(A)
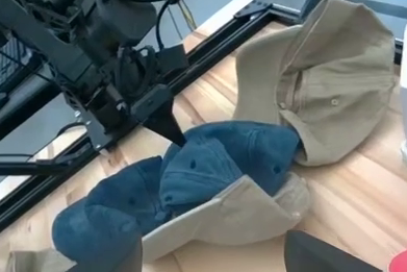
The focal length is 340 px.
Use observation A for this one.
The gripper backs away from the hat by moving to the left.
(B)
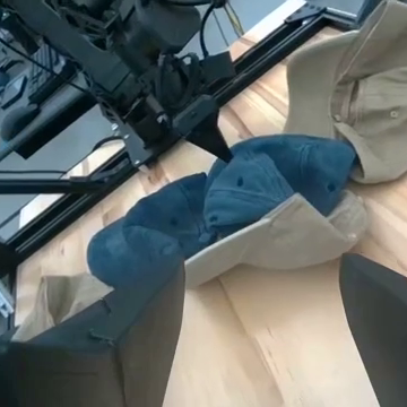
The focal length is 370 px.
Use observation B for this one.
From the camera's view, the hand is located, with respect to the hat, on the left.
